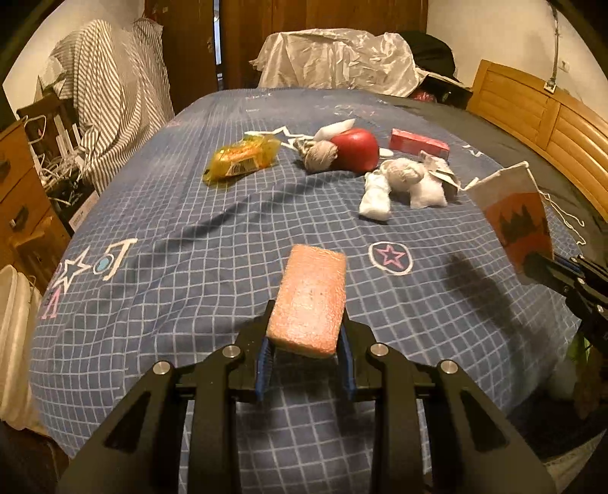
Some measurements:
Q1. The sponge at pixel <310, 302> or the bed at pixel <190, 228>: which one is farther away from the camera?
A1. bed

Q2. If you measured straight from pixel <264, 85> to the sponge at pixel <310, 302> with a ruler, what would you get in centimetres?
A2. 152.7

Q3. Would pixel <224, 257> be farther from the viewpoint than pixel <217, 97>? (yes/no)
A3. No

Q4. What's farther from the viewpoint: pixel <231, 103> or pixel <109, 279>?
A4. pixel <231, 103>

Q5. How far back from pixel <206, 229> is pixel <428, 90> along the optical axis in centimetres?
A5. 97.6

